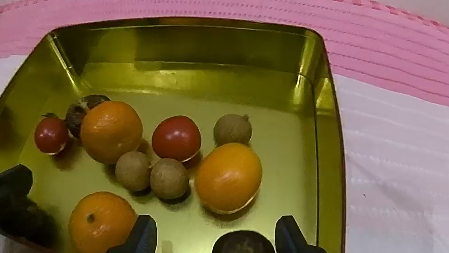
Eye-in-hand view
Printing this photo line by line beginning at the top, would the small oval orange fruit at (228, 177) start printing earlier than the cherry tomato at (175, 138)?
No.
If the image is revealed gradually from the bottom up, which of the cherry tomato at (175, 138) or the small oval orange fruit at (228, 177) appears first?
The small oval orange fruit.
